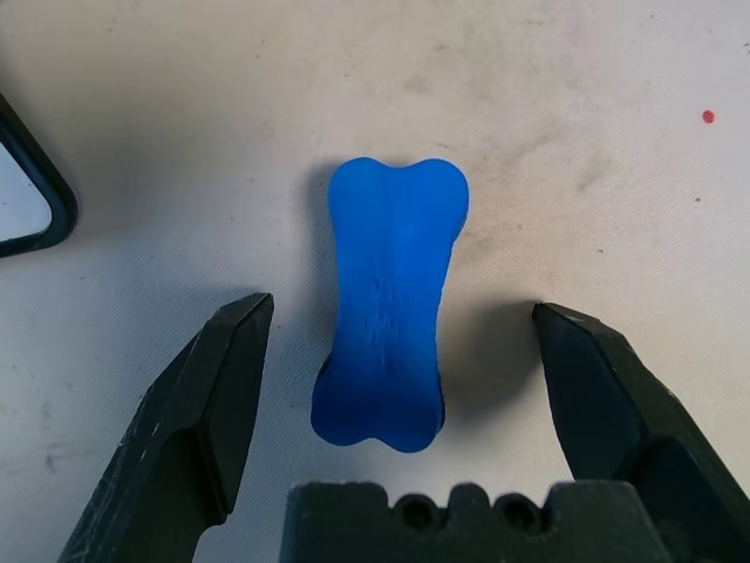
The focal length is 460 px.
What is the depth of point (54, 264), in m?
0.14
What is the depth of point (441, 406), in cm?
12.0
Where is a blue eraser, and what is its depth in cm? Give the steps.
Location: (396, 217)
Edge pixels: (379, 439), (400, 168)
Size in pixels = √((400 - 379)² + (439 - 168)²) = 272 px
Actual size ≈ 7.0 cm
Distance from the camera = focal length · actual size / size in pixels = 460 · 7.0 / 272 = 11.8 cm
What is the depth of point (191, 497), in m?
0.08
